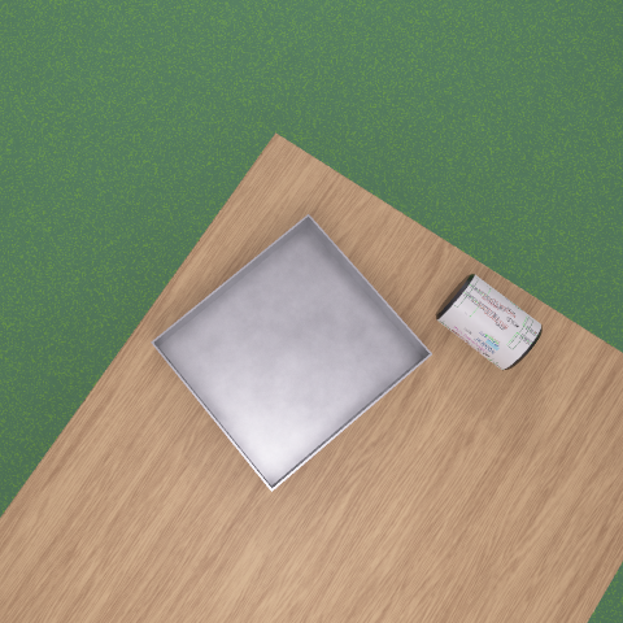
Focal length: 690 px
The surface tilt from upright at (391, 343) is 90 degrees.
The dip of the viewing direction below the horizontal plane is 80 degrees.
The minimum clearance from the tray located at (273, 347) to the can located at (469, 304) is 1.5 inches.
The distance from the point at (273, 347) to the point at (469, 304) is 9.9 inches.
